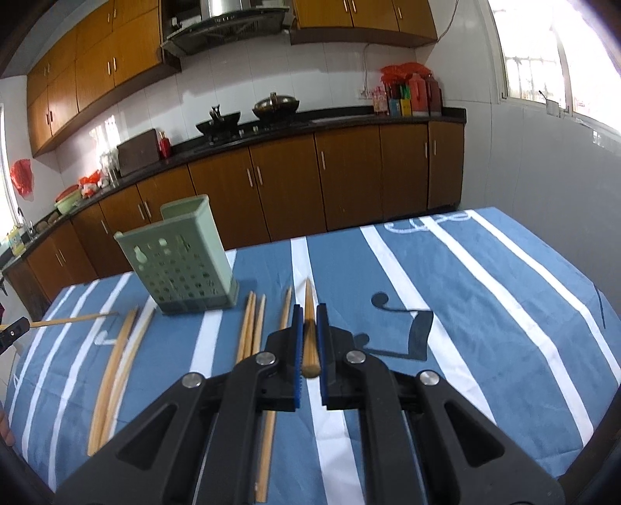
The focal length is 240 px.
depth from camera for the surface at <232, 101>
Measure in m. The camera is 1.468 m from the surface at <232, 101>.
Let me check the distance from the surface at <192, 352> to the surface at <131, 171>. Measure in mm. They're about 1960 mm apart.
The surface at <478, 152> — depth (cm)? Somewhere near 127.2 cm.
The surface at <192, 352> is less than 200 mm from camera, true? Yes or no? No
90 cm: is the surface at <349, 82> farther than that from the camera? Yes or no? Yes
